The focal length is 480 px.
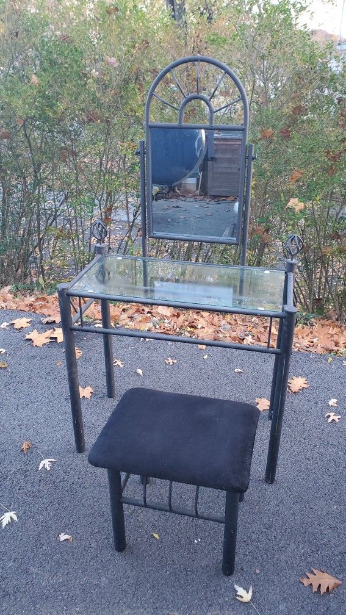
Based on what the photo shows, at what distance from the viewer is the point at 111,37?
456 cm

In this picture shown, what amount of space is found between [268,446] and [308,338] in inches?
70.1

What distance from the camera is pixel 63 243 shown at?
6000mm

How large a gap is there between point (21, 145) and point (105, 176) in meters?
0.98

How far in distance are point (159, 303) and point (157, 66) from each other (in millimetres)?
3383

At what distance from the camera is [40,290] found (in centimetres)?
575

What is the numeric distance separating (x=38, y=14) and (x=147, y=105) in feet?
8.53

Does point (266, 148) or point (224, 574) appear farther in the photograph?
point (266, 148)

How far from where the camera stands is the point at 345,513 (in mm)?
2393

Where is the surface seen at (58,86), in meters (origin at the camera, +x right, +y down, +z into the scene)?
(-1.14, -2.19, 4.75)

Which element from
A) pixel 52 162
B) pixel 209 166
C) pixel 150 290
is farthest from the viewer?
pixel 52 162

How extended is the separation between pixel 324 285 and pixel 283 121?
1.87 m

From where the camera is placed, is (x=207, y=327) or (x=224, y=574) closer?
(x=224, y=574)

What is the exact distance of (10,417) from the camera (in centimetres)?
308

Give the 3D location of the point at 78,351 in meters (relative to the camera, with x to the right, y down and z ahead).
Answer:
(-0.75, 0.35, 3.80)

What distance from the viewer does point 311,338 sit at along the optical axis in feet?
13.5

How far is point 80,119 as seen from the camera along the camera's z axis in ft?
16.3

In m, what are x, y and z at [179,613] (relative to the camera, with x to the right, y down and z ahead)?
(0.03, 1.24, 1.93)

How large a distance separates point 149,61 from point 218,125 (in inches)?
83.4

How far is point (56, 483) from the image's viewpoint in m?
2.57

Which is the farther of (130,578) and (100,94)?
(100,94)

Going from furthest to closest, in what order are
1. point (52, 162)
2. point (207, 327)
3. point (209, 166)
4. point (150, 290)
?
point (52, 162) → point (207, 327) → point (209, 166) → point (150, 290)

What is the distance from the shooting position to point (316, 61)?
4395 mm
